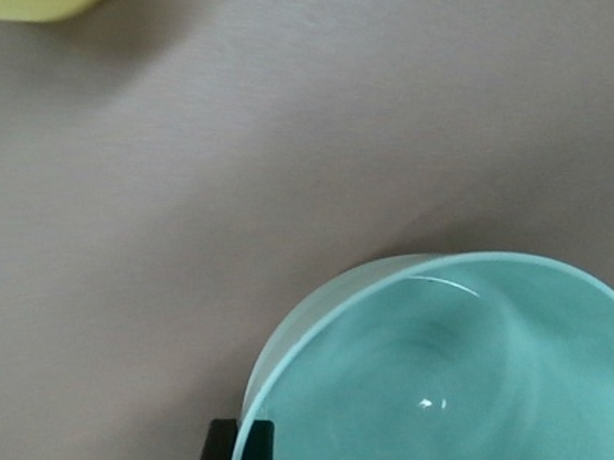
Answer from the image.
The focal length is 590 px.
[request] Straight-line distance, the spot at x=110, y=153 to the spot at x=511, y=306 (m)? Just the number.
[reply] 0.134
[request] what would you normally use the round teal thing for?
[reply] it's normally used for holding drinks or food.
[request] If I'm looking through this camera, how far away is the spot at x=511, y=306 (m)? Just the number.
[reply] 0.187
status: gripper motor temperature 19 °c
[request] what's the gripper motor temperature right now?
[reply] the gripper motor is at 19 °c.
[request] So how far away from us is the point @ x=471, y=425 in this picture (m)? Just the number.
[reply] 0.203
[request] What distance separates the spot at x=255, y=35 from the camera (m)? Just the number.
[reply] 0.175
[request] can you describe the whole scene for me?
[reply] a teal, round cup or bowl sits at the lower right on a plain greyish surface, with dark gripper tips at its rim. part of something yellow pokes in at the top left corner, and the rest of the surface is bare apart from soft shadows.
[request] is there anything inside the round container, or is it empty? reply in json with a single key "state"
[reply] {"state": "empty"}
